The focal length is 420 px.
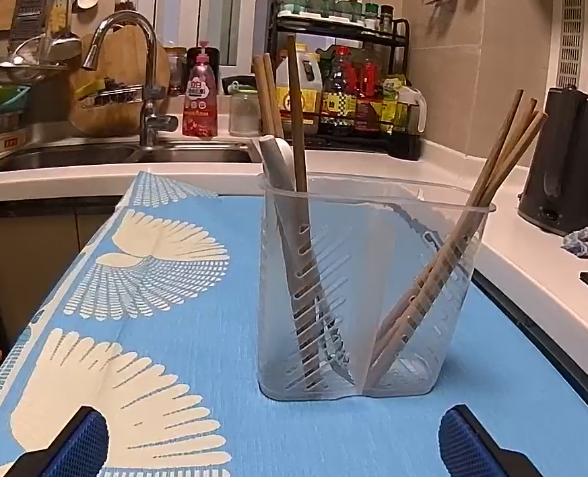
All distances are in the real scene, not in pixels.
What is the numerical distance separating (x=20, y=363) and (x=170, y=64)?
1077 millimetres

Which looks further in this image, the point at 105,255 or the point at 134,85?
the point at 134,85

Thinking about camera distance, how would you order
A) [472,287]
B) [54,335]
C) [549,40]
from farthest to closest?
[549,40], [472,287], [54,335]

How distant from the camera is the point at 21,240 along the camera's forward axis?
673 millimetres

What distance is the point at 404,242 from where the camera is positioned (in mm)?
252

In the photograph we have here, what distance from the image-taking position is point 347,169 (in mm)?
850

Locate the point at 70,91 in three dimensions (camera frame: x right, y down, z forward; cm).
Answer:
(-65.3, -46.1, 105.5)

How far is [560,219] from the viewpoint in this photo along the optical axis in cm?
58.4

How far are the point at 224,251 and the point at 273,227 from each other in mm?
276

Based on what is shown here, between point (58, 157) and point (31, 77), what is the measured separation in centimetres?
24.9

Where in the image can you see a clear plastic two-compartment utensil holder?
(362, 284)

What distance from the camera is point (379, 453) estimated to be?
0.239 m

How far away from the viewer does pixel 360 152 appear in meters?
1.107

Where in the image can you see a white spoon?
(278, 163)

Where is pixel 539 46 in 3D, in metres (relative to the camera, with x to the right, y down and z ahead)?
(0.601, -0.493, 0.811)

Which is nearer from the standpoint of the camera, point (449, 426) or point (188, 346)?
point (449, 426)

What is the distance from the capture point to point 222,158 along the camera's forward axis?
1.085 meters

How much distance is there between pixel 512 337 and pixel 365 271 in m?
0.241

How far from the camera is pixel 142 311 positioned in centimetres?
36.3
